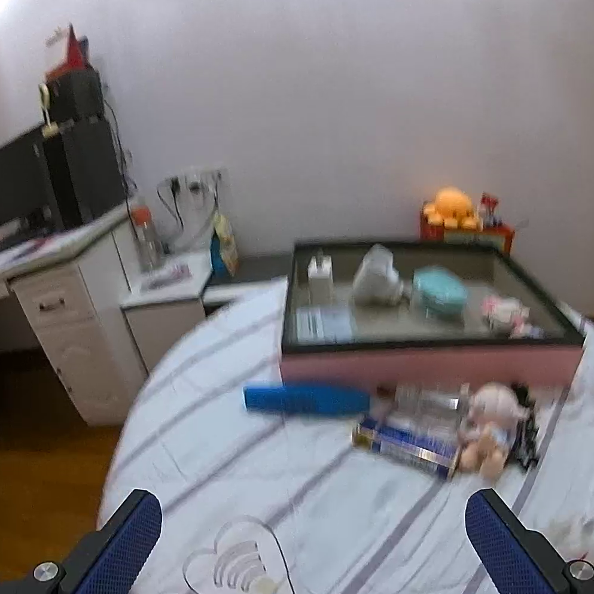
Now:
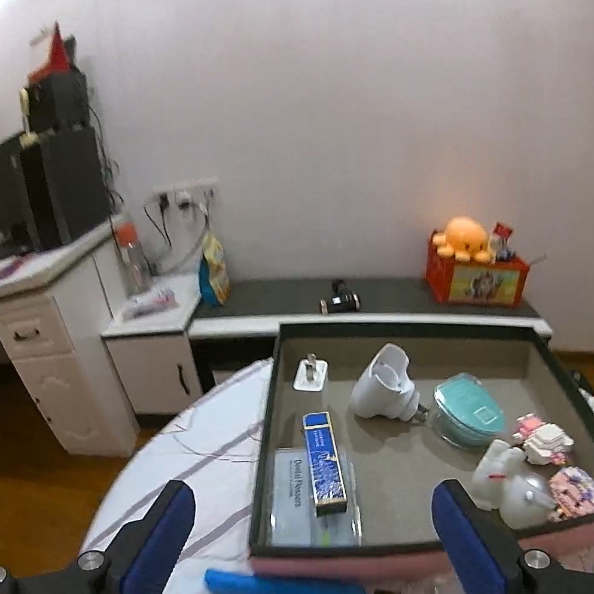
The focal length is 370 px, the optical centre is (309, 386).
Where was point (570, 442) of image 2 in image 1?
[528, 311]
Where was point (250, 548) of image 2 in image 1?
[281, 353]
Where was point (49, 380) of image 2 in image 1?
[71, 349]
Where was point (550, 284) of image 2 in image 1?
[536, 251]
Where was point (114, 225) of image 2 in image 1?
[130, 207]
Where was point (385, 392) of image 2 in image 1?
[376, 276]
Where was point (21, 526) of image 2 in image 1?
[41, 494]
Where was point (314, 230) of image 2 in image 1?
[315, 206]
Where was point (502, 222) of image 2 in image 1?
[488, 194]
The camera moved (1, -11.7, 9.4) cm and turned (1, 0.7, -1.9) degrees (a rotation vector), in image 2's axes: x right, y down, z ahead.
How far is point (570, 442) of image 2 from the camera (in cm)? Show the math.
Same point in image 1: (528, 311)
Lens distortion: too large to triangulate
Estimated depth ~ 26.3 cm
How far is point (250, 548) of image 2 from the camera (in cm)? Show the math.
Same point in image 1: (281, 353)
Lens distortion: too large to triangulate
Estimated depth ~ 19.1 cm
